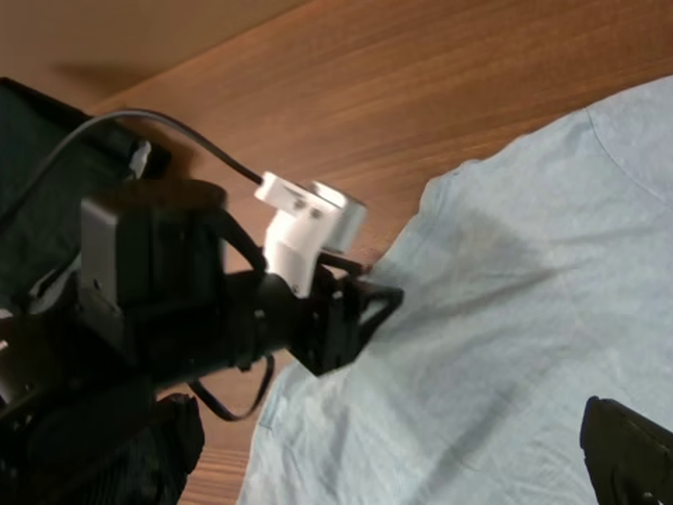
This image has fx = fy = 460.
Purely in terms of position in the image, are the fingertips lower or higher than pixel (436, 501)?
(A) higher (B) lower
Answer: A
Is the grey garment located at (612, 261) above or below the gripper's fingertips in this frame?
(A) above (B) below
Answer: A
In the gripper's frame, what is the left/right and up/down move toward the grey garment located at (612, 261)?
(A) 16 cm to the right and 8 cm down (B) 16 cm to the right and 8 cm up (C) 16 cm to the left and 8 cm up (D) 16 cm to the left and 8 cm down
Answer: A
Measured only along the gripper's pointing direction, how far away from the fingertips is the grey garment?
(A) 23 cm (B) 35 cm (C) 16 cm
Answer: A
